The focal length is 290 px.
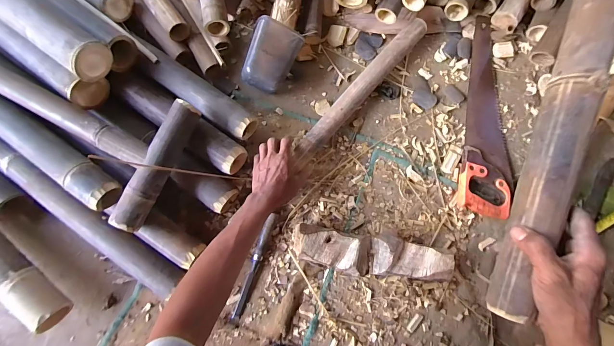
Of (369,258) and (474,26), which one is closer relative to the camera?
(369,258)

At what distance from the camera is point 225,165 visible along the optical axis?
612mm

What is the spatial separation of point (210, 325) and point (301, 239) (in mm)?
246

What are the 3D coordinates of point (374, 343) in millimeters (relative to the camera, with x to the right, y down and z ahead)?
(144, 364, 627)

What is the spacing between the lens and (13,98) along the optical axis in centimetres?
57.9

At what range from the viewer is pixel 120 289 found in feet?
2.086

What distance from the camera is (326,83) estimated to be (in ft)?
2.417

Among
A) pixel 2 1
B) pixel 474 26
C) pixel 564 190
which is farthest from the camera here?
pixel 474 26

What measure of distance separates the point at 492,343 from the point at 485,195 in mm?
314

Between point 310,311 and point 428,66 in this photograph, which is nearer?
point 310,311

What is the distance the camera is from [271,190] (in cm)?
56.4

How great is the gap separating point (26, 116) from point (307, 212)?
0.604 metres

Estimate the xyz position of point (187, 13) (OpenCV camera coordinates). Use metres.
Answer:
(-0.296, -0.393, 0.728)

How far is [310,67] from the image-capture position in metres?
0.747

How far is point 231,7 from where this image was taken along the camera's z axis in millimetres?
715

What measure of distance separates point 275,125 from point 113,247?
428mm

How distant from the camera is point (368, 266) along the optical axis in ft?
2.049

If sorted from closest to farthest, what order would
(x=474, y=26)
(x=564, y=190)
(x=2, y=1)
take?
(x=564, y=190), (x=2, y=1), (x=474, y=26)

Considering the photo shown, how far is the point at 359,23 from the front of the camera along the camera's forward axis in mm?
725

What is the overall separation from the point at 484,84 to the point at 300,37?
0.473m

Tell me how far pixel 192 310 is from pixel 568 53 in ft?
1.901

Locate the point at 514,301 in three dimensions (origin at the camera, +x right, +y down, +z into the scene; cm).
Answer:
(24.3, 15.0, 34.5)
